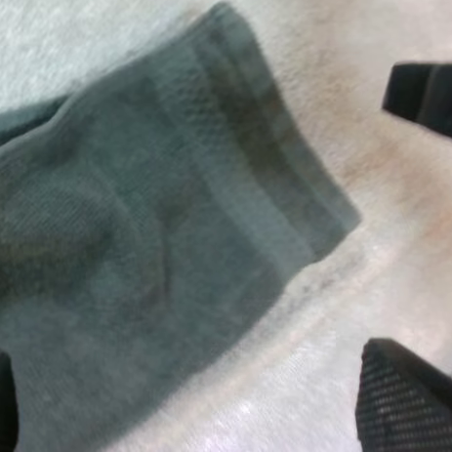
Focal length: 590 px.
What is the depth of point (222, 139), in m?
0.33
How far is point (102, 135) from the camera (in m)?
0.28
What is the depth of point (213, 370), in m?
0.31
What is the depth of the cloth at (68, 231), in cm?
27.1
